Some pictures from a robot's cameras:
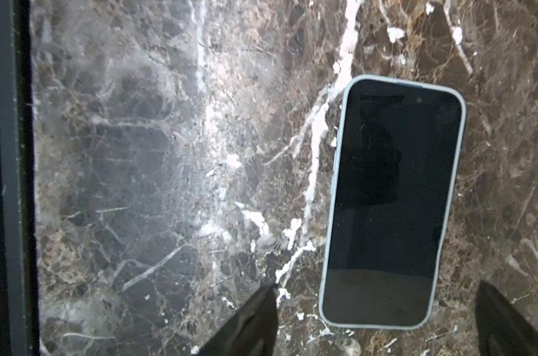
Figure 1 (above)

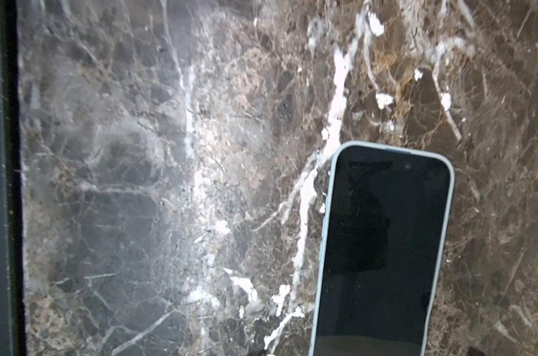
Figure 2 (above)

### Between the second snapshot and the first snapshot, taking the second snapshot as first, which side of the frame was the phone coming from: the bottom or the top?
the bottom

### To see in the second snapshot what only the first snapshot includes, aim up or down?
down

